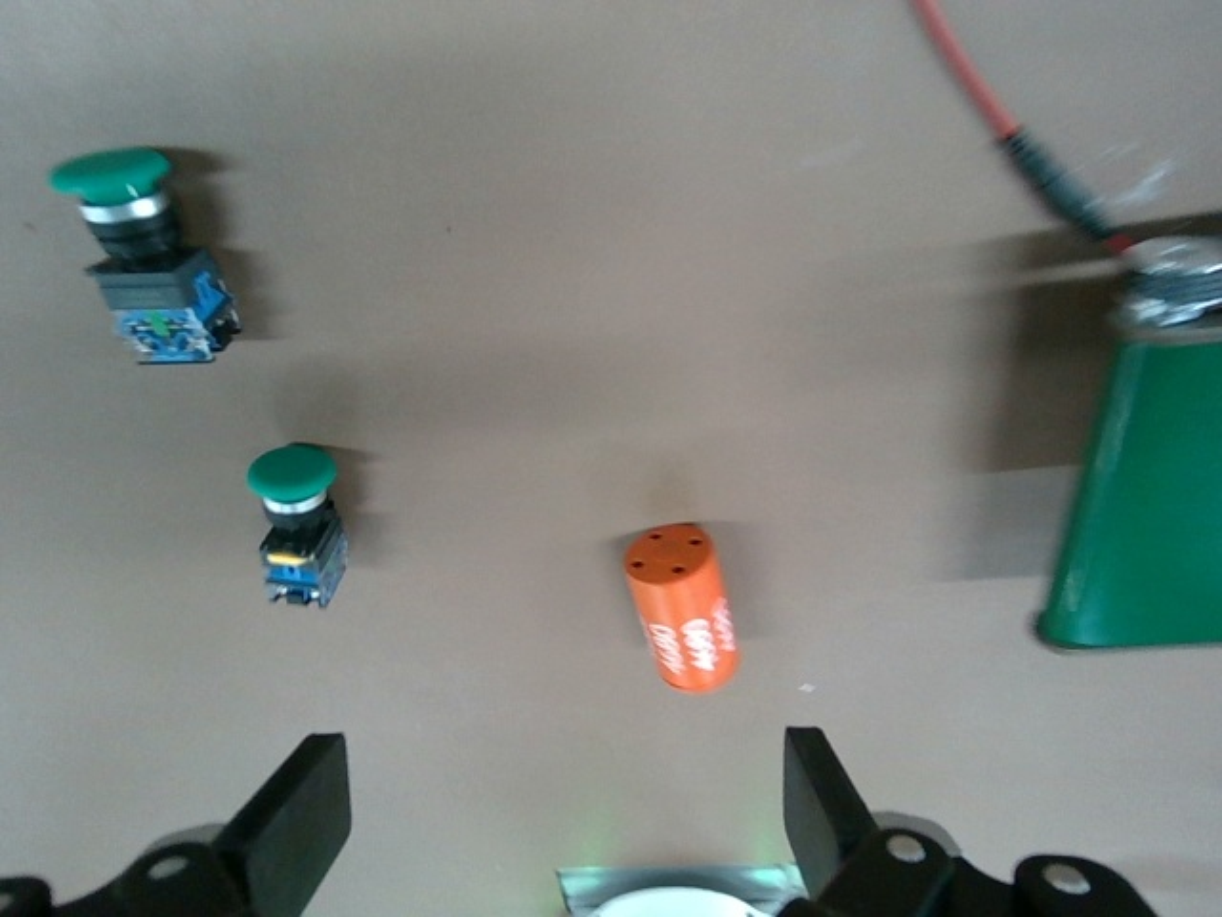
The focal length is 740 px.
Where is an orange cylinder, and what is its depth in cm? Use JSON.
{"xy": [673, 568], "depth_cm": 35.3}
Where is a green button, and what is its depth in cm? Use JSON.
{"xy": [294, 472], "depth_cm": 34.4}
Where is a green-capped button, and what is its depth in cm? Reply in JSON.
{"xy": [111, 176], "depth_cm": 26.6}
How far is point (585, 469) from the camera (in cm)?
36.1
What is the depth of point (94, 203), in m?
0.268
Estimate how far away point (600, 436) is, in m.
0.351
